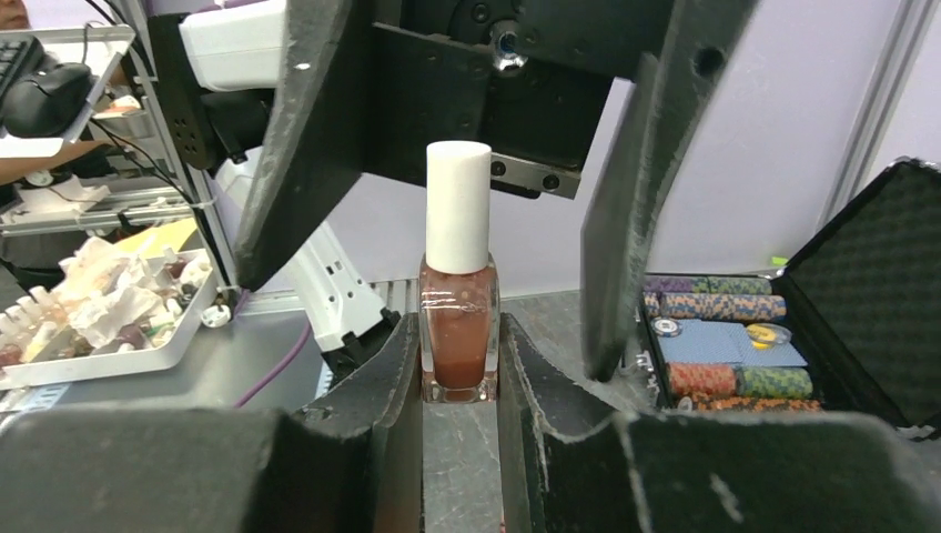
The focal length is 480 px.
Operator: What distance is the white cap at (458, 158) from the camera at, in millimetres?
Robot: 109 millimetres.
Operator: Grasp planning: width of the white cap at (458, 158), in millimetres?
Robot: 15 millimetres.
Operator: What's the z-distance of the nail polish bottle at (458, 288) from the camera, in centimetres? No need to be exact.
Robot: 12 centimetres.
